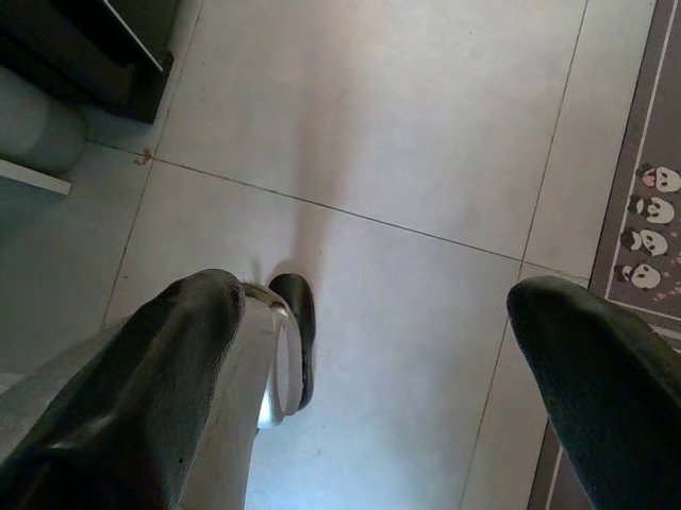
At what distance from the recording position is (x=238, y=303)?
0.10m

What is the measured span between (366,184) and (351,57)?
20.1cm

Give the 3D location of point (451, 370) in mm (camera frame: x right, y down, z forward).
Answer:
(166, 178, 643)

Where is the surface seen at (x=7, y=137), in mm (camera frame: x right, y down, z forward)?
(-411, -142, 520)

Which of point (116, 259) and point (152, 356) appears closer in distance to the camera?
point (152, 356)

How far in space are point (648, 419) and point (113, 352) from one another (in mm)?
80

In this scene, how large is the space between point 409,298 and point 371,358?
0.11 meters

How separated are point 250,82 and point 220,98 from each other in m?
0.05

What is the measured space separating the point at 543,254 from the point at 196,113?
578mm

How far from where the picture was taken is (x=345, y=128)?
656 mm

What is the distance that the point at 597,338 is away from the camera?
0.07 meters

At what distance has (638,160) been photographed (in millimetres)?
672

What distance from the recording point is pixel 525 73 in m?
0.67

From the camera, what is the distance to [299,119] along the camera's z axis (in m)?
0.66

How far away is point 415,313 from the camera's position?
646 millimetres

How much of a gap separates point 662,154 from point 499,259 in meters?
0.31

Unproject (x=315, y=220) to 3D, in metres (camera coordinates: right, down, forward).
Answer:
(-0.040, -0.048, 0.652)

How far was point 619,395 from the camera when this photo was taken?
6.6 centimetres

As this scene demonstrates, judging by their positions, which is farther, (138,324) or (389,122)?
(389,122)

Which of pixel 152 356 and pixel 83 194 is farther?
pixel 83 194

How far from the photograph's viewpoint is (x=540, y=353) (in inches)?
3.52
